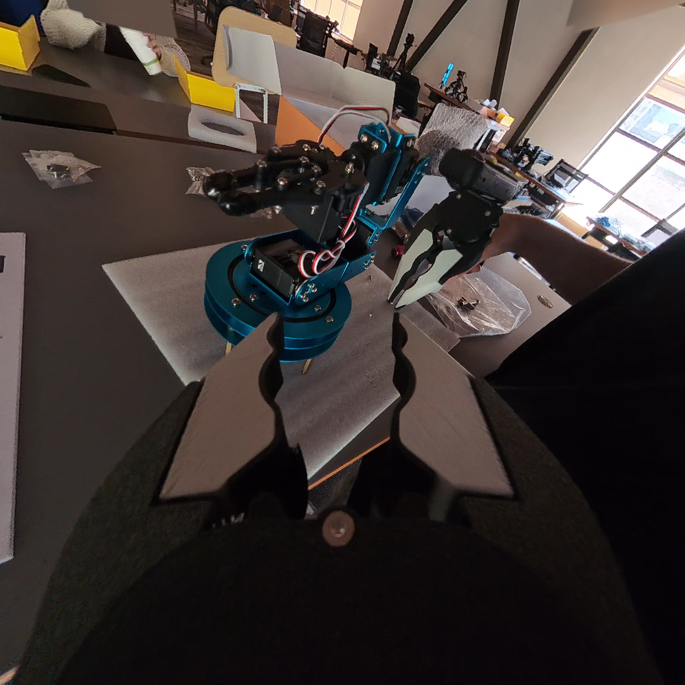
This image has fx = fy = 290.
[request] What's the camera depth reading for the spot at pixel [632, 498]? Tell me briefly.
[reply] It's about 17.2 centimetres away.
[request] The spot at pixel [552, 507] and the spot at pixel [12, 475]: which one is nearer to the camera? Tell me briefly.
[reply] The spot at pixel [552, 507] is closer to the camera.
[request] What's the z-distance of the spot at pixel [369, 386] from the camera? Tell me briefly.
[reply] The camera is 29.5 centimetres from the spot at pixel [369, 386].
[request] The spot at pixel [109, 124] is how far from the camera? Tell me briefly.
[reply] I'd estimate 45.3 centimetres.
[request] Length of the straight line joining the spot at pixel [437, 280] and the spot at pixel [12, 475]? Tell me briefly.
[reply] That's roughly 39.5 centimetres.
